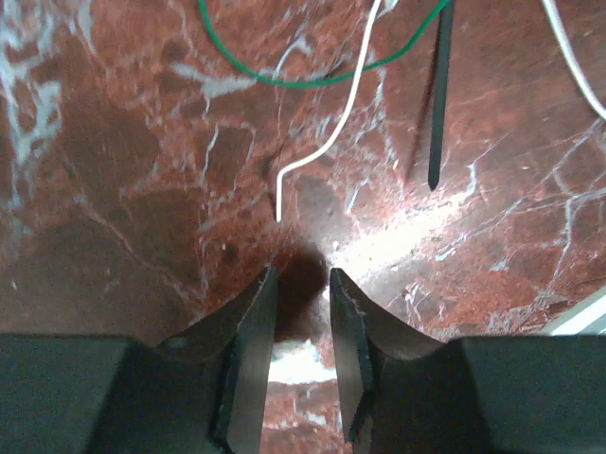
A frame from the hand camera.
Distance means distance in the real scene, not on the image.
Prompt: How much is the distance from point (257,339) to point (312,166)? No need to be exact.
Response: Roughly 7 centimeters

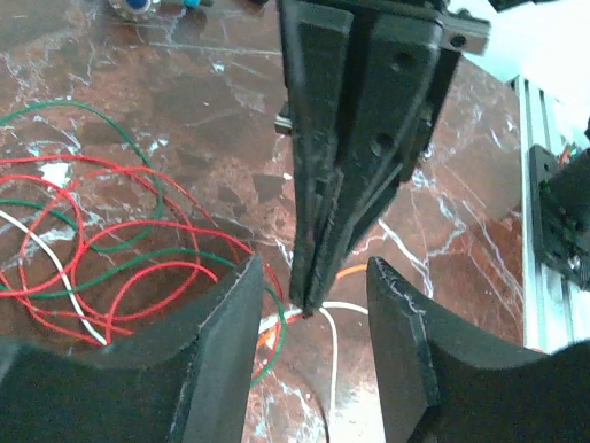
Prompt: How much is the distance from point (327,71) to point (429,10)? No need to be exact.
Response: Roughly 4 centimeters

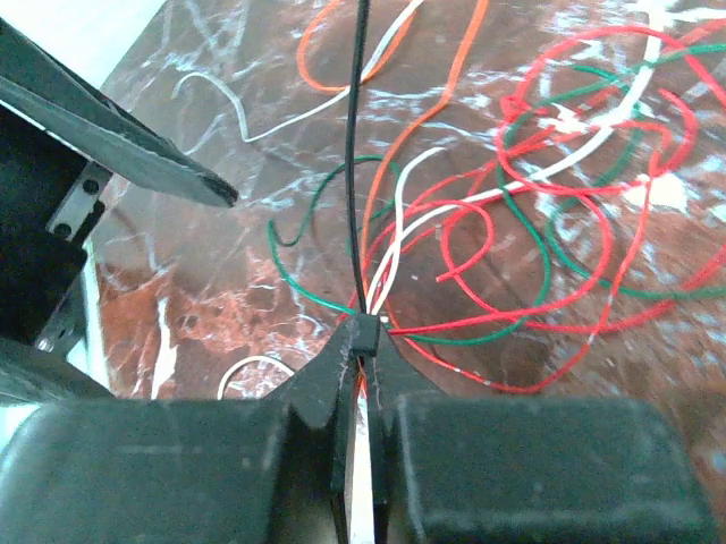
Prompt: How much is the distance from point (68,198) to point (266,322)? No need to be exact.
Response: Roughly 13 centimeters

